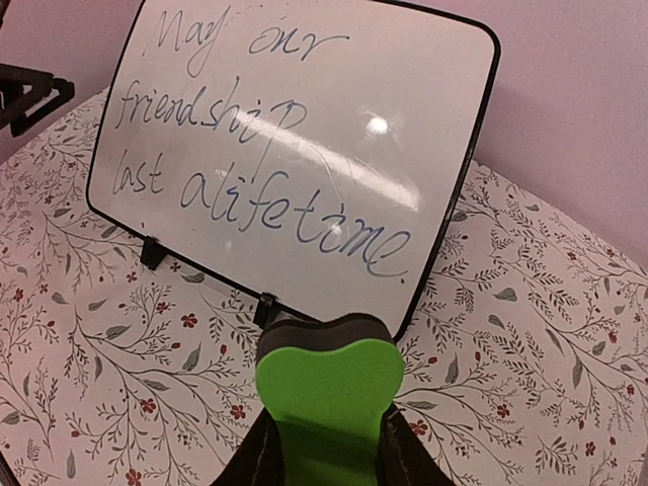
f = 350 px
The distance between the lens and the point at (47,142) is 49 cm.
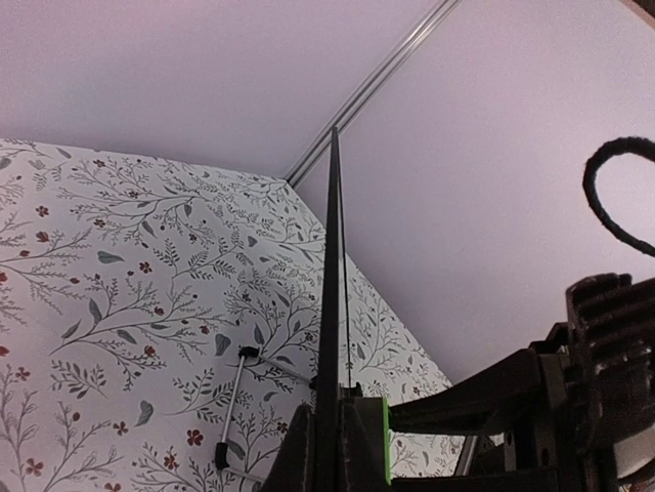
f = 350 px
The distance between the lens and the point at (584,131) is 56 cm.
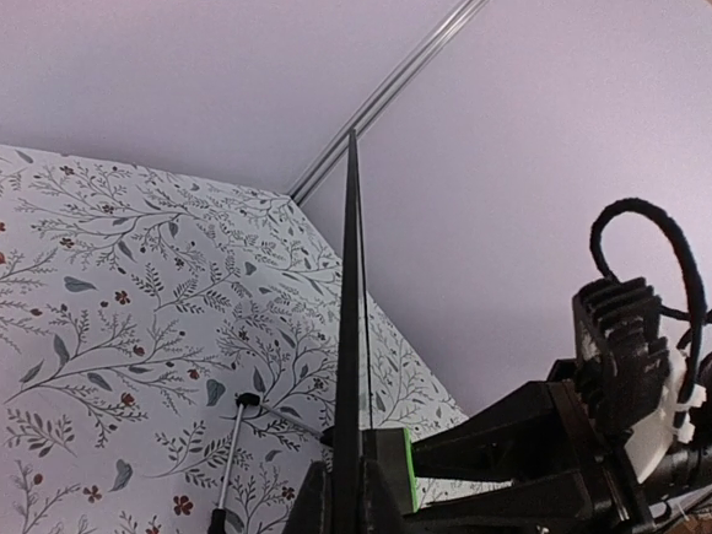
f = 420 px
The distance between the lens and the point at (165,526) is 23 cm.
